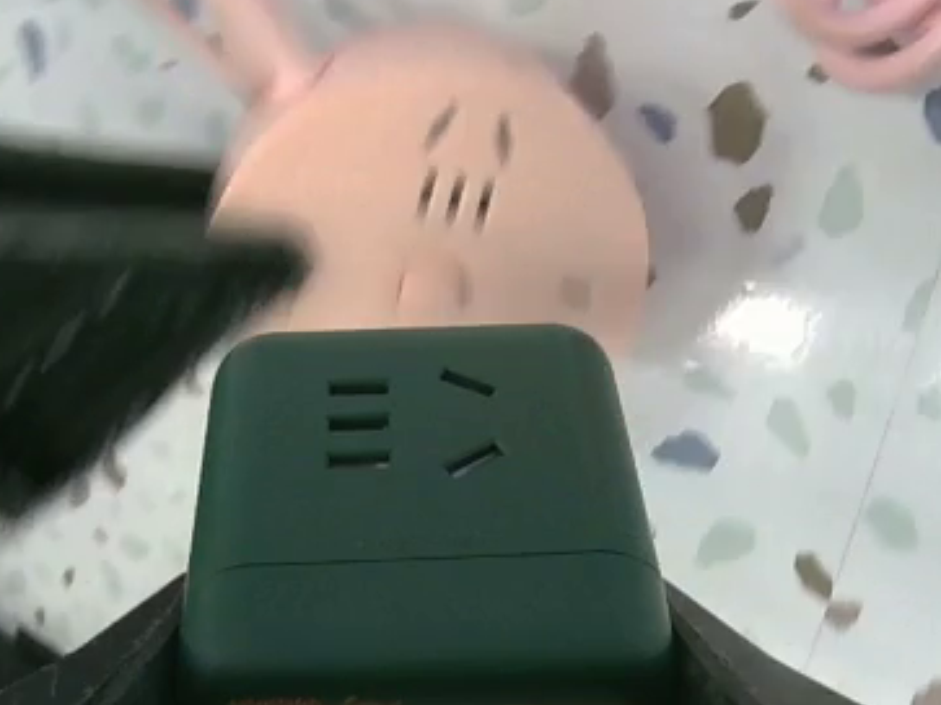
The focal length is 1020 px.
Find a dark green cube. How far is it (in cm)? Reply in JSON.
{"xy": [426, 625], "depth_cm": 11.1}
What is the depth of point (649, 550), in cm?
12.0
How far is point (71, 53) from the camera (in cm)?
38.3
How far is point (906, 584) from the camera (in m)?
0.263
